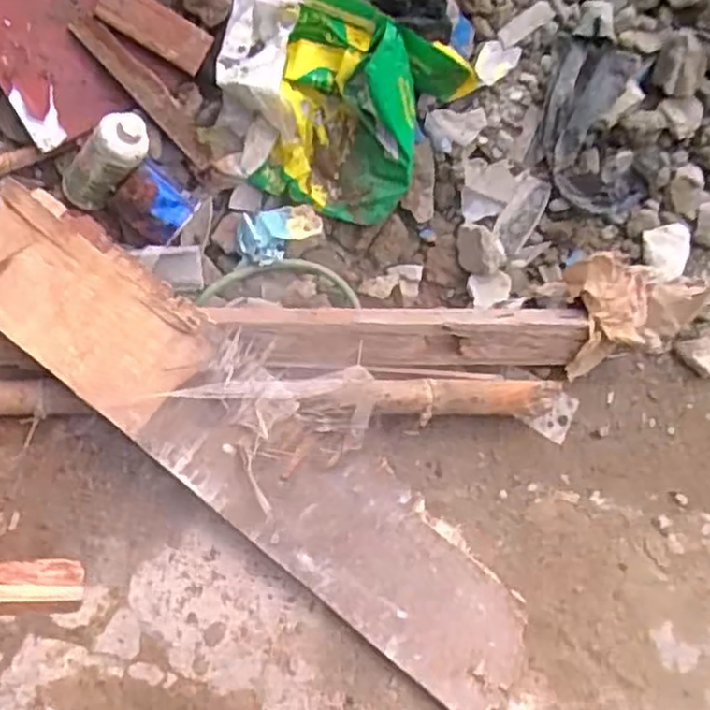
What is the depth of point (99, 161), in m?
1.23
